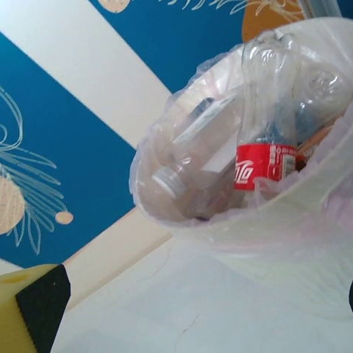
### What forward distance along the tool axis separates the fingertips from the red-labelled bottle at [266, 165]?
174 mm

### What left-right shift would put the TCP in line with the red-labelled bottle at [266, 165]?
53 mm right

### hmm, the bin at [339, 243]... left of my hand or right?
right

